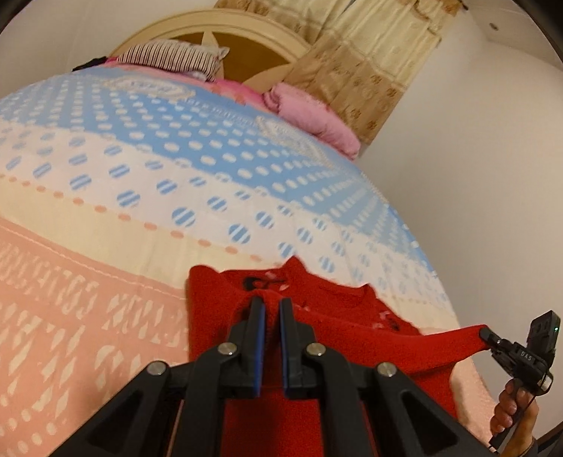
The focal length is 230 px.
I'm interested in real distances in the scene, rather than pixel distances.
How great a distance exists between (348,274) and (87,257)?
0.354 metres

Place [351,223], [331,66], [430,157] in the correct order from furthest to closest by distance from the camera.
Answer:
1. [430,157]
2. [331,66]
3. [351,223]

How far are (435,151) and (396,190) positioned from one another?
511mm

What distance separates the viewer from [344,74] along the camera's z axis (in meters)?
1.303

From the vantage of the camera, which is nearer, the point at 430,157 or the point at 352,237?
the point at 352,237

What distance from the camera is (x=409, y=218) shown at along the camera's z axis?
1.678 m

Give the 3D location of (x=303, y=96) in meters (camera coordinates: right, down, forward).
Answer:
(0.148, -0.842, 1.286)

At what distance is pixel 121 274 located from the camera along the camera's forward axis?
16.6cm

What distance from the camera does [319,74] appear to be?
1.294 metres

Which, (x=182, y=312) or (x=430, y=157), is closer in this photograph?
(x=182, y=312)

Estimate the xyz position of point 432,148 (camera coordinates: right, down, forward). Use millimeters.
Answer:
(1237, -681, 1512)

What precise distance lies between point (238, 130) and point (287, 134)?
323mm

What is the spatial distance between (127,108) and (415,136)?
2.041 metres

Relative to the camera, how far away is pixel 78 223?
0.545 feet

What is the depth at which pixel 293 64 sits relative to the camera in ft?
4.099

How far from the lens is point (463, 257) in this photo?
1.188m

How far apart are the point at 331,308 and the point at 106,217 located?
282 millimetres

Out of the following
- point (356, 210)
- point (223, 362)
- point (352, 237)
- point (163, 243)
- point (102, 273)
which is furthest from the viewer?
point (356, 210)

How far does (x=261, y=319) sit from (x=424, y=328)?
0.437 m

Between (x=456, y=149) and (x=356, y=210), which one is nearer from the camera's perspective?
(x=356, y=210)

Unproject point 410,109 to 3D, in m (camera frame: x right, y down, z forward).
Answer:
(1.111, -1.038, 1.562)

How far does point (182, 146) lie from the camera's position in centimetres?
37.9

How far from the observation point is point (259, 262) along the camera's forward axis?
0.886ft
